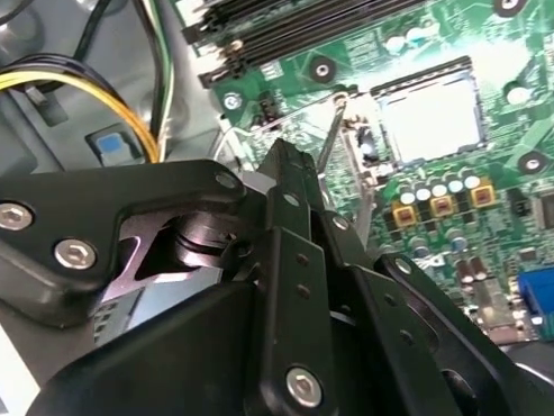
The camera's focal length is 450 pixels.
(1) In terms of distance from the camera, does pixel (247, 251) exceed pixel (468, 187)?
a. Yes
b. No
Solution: b
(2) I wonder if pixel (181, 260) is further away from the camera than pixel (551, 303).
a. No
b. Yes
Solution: a
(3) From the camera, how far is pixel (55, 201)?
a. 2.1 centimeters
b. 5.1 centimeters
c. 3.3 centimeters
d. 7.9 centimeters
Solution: d
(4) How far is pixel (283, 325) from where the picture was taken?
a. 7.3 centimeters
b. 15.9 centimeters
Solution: a
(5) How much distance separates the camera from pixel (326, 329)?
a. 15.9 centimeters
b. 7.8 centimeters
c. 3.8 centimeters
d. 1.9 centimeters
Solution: b
